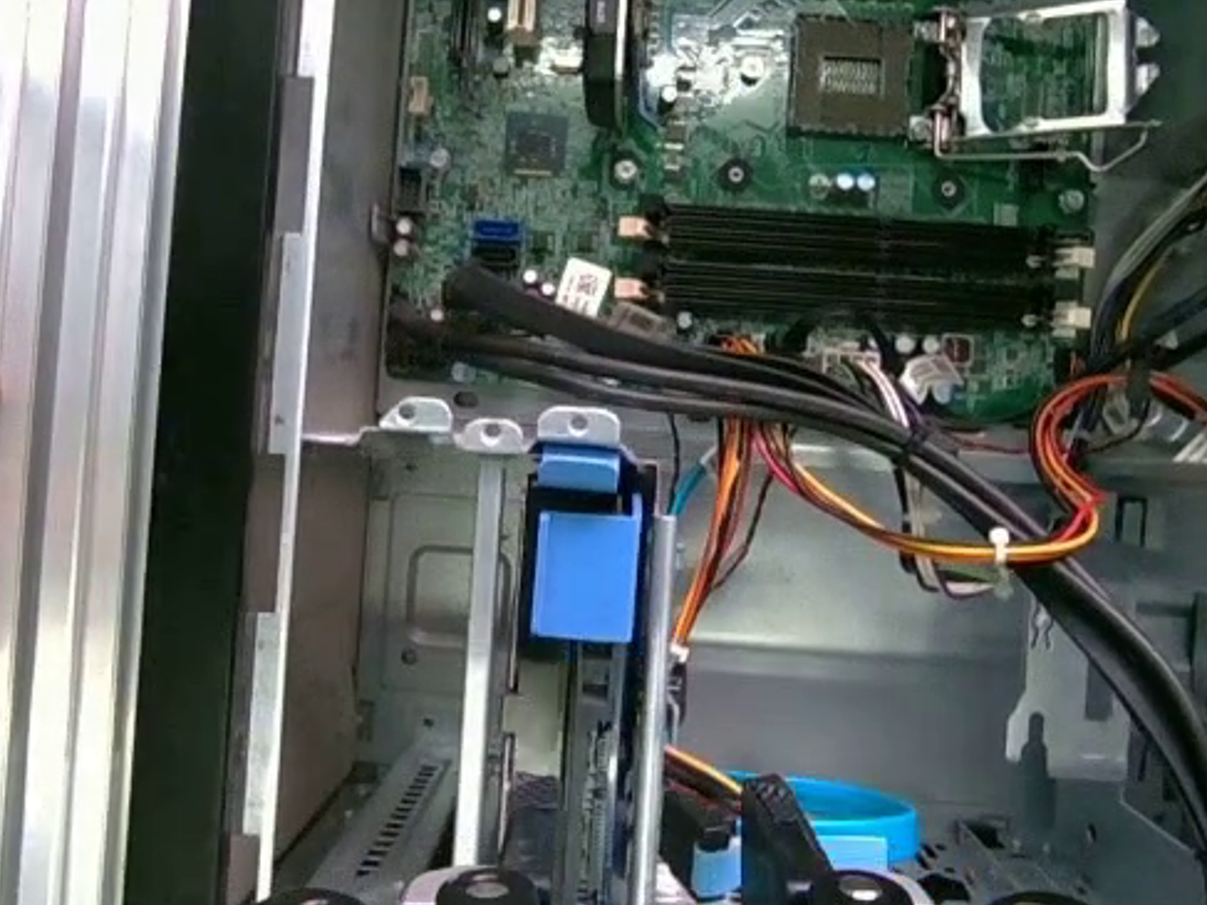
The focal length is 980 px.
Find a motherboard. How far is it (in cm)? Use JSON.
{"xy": [682, 78], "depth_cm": 34.8}
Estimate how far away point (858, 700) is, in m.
0.359
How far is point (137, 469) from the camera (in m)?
0.372
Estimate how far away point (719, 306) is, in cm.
33.9
